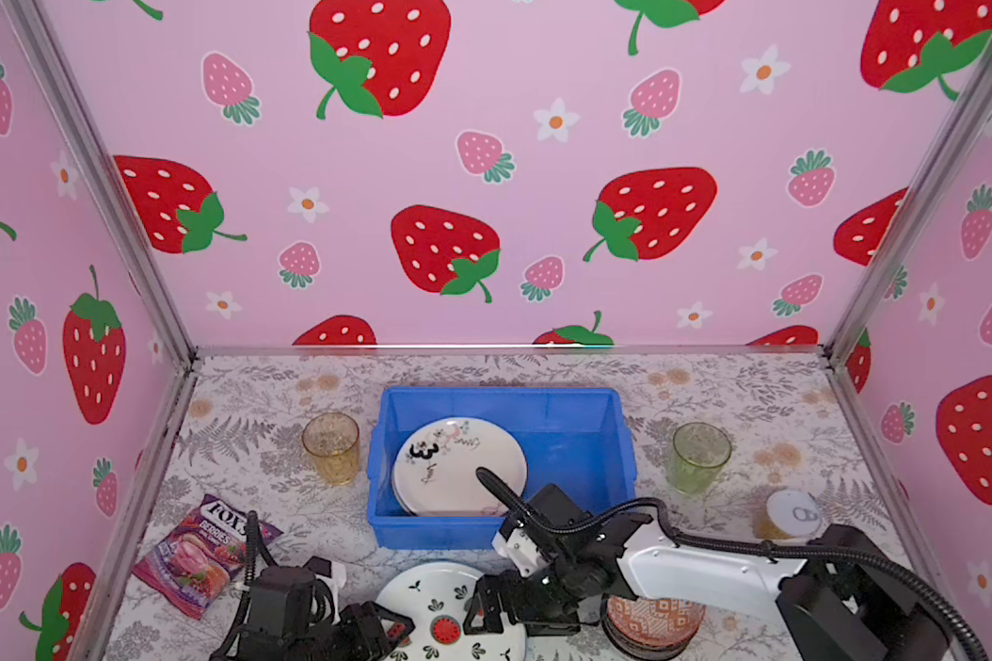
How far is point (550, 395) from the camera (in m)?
1.06
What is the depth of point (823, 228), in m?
1.09
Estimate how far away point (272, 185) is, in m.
1.04
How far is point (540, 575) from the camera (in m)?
0.79
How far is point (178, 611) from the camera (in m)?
0.93
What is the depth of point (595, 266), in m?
1.14
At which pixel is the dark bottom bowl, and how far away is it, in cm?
(641, 652), 81.6 cm
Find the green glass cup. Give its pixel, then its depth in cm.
(694, 468), 98.6 cm
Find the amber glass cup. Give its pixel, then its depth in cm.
(334, 451), 97.7 cm
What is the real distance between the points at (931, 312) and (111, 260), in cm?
125.3
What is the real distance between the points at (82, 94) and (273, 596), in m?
0.72
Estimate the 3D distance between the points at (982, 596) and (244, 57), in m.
1.21
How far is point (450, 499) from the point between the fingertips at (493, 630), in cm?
20.0
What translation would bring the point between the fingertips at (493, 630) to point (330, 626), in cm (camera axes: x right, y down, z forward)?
-18.6, -3.5, -10.0
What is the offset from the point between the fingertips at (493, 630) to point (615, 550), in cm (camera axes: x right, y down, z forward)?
11.1, -14.4, -21.6
